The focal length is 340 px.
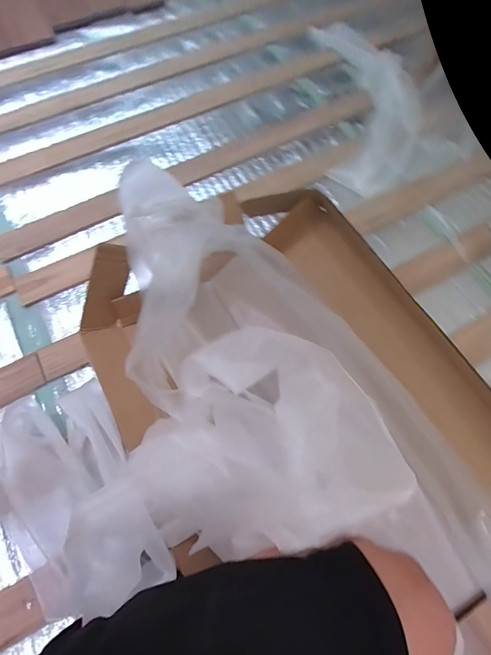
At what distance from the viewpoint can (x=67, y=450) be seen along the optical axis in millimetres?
610

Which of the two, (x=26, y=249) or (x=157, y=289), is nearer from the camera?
(x=157, y=289)

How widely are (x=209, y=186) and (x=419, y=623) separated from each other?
918 mm

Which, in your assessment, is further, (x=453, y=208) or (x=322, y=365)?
(x=453, y=208)

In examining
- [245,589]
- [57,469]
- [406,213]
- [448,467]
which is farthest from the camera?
[406,213]

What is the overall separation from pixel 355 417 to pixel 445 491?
0.348 metres

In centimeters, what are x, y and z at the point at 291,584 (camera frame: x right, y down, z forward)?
(5.2, 29.1, 38.9)

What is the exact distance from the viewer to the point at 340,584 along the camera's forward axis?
1.250ft

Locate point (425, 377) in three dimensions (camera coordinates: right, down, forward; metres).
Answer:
(0.375, 0.105, 0.714)

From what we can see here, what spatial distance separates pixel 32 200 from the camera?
0.944 meters

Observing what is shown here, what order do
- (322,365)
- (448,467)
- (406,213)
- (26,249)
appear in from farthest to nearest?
(406,213) > (26,249) > (448,467) > (322,365)

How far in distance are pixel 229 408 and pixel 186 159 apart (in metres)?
0.702

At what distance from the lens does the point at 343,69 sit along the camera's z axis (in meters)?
0.919

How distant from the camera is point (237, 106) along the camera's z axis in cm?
92.7

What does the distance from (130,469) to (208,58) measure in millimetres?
1087

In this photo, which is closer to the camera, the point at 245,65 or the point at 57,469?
the point at 57,469

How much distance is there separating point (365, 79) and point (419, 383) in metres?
0.850

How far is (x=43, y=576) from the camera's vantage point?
1.904 feet

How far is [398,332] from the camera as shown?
28.24 inches

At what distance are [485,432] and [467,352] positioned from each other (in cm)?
17.2

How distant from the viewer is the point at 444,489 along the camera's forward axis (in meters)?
0.678

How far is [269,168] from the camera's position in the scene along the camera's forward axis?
0.920m

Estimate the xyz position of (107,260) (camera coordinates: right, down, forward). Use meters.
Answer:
(-0.254, -0.123, 0.630)
